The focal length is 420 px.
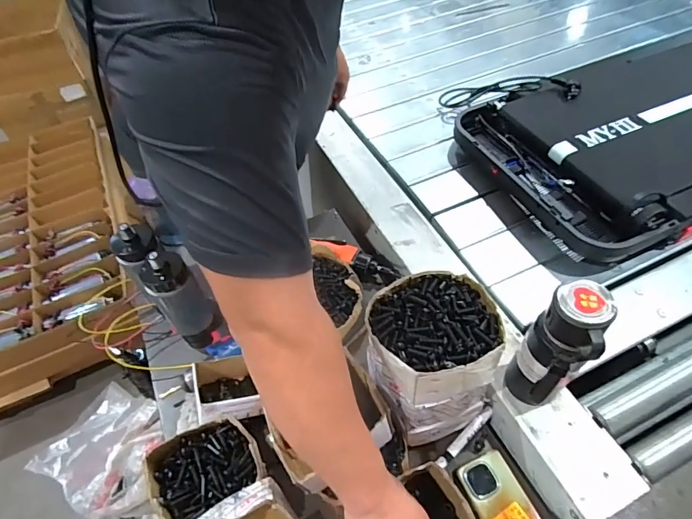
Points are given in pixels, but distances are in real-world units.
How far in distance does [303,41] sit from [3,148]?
213.3 cm

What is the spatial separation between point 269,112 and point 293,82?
1.86 inches

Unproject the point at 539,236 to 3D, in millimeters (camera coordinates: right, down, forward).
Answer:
(387, -47, 848)

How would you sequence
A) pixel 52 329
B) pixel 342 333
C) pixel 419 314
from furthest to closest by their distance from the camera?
pixel 52 329 → pixel 342 333 → pixel 419 314

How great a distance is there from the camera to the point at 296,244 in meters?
0.395

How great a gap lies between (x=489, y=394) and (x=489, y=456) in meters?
0.092

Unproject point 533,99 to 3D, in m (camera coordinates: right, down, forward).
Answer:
(0.437, -0.373, 0.987)

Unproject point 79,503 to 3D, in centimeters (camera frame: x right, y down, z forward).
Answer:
(-71.1, 64.9, 113.2)

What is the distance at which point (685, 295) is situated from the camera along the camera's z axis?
741 millimetres

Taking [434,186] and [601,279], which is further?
[434,186]

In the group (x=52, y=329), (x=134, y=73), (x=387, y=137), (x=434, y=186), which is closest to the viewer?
(x=134, y=73)

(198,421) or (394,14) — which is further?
(394,14)

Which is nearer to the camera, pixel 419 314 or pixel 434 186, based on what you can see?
pixel 419 314

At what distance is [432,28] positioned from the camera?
1418mm

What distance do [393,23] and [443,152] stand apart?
682mm

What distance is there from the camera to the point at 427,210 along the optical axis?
35.64 inches

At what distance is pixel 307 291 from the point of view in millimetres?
408

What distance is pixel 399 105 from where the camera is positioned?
1.188 meters

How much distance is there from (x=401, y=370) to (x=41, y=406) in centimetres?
149.1

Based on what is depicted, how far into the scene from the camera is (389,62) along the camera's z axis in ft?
4.217

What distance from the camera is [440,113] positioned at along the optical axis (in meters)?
1.114

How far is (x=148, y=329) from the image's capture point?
0.834 metres

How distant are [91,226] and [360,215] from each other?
109.8 centimetres
